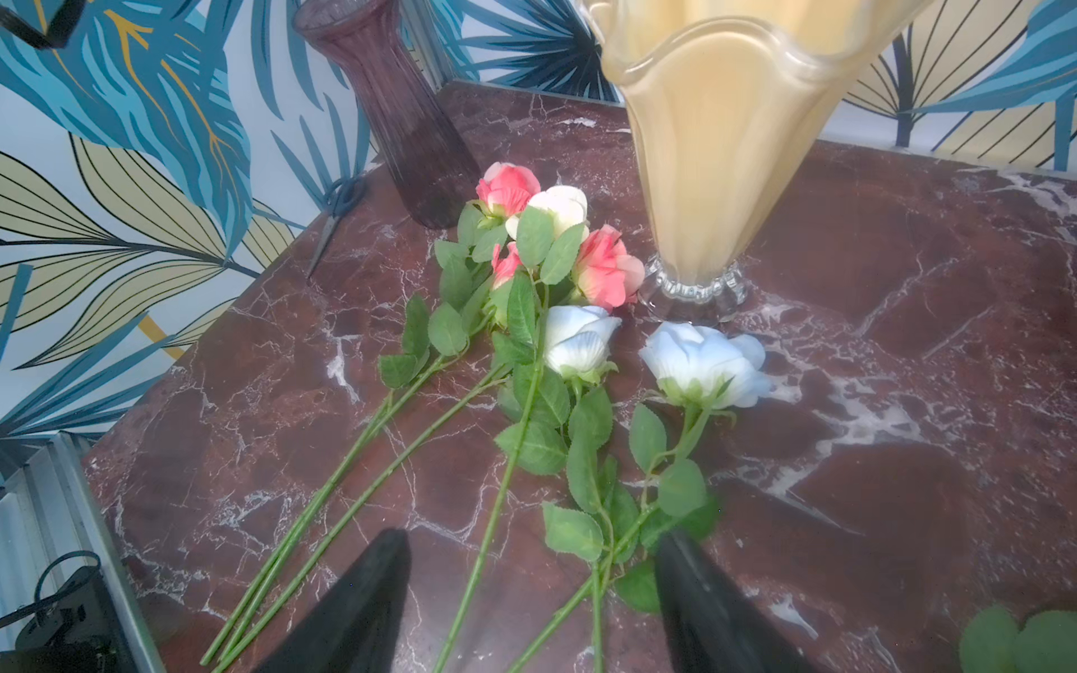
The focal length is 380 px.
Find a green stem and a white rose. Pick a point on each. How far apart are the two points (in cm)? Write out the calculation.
Green stem: pixel (540, 365), depth ≈ 30.7 cm
White rose: pixel (690, 356), depth ≈ 27.0 cm
Offset in the image plane ≈ 10.6 cm
Depth offset = 30.7 - 27.0 = 3.7 cm
Total distance = √(offset in the image plane² + depth offset²) = √(10.6² + 3.7²) = 11.2 cm
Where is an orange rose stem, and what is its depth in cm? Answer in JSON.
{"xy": [491, 379], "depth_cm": 36.1}
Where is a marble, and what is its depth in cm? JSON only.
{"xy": [895, 478], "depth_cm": 25.0}
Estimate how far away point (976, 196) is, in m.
0.327
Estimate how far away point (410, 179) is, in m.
0.425
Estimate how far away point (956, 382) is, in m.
0.267
